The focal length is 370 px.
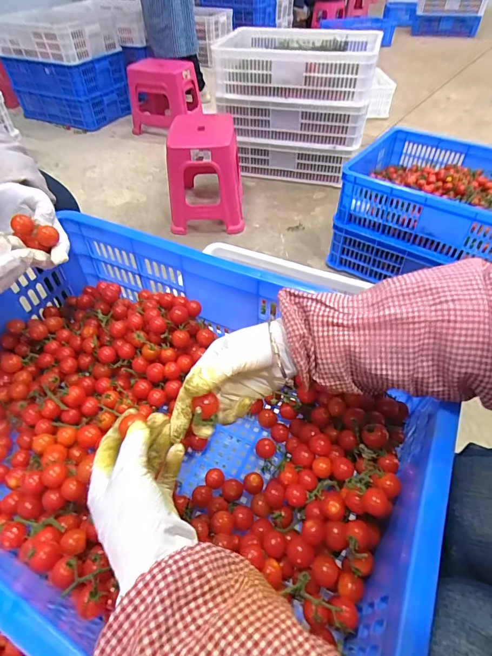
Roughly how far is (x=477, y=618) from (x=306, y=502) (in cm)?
16.3

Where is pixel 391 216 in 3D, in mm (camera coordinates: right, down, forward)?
(411, -315, 1039)

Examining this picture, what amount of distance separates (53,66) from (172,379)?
2320mm

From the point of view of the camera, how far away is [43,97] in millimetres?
2196

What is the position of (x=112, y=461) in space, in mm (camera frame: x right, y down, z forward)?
(-108, 109, 298)

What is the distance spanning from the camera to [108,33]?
2115 mm

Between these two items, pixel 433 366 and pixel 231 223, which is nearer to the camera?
pixel 433 366

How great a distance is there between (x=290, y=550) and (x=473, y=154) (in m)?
1.259

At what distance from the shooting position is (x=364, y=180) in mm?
1002

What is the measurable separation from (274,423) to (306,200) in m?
1.311

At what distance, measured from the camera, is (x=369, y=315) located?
0.324 m

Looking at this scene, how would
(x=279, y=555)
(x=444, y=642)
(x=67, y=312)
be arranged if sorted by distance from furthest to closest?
1. (x=67, y=312)
2. (x=279, y=555)
3. (x=444, y=642)

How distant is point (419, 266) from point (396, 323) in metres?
0.851

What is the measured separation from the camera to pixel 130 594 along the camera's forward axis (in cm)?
20.1

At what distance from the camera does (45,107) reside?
7.361 feet

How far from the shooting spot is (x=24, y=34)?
77.82 inches

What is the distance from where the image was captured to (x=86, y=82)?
6.743 feet

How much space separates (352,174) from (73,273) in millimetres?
772

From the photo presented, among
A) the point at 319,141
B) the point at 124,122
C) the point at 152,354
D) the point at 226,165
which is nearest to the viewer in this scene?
the point at 152,354

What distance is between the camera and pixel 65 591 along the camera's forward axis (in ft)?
1.040

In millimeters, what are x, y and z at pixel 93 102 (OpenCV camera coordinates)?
(-890, -1320, 2145)

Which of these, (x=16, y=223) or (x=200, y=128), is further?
(x=200, y=128)

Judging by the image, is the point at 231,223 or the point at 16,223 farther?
the point at 231,223
